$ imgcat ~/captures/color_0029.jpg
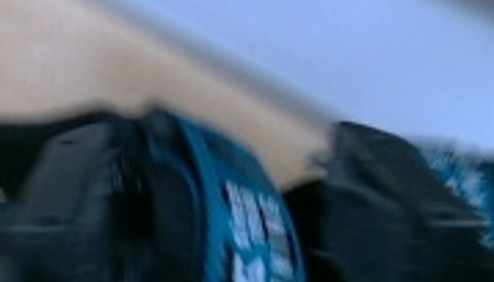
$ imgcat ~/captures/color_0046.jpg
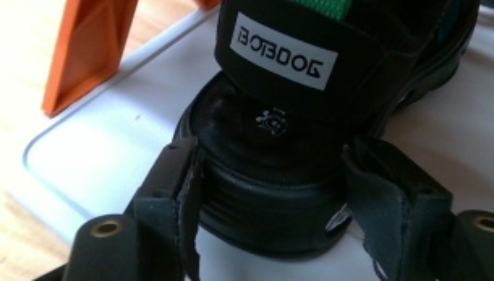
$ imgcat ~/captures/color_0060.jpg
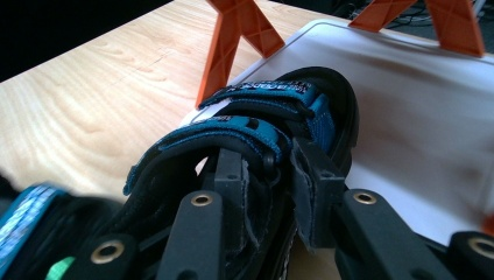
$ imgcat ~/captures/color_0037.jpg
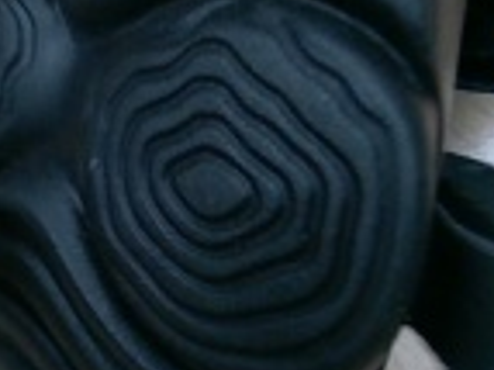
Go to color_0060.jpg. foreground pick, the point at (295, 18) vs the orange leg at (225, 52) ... the orange leg at (225, 52)
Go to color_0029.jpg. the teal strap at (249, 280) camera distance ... 87 mm
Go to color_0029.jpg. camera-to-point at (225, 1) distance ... 212 mm
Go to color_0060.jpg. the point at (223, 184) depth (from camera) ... 73 mm
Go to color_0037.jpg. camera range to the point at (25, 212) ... 81 mm
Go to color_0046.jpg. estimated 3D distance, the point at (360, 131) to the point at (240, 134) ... 35 mm
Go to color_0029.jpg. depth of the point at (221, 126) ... 195 mm
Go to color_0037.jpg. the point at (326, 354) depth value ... 75 mm
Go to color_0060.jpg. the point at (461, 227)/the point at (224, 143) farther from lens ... the point at (461, 227)
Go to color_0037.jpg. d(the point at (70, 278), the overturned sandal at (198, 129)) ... 22 mm
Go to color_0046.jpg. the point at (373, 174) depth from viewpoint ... 82 mm
